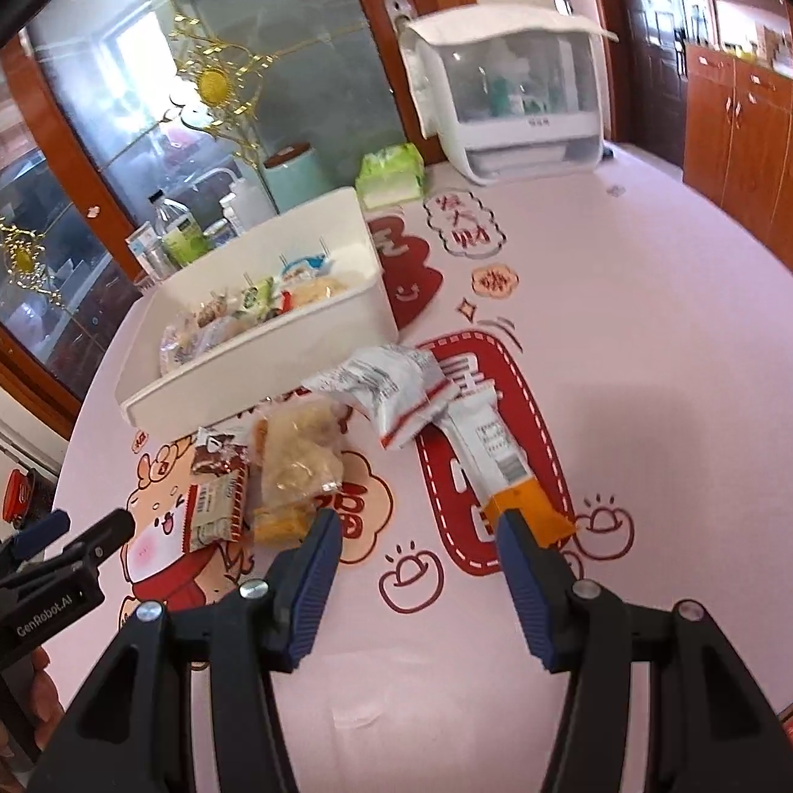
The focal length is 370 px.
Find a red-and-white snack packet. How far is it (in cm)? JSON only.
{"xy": [398, 387], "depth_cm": 24.5}
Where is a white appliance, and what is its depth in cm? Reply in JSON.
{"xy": [510, 114], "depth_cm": 38.7}
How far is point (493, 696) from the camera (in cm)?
17.8
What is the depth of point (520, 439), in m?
0.27
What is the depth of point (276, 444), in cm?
27.8
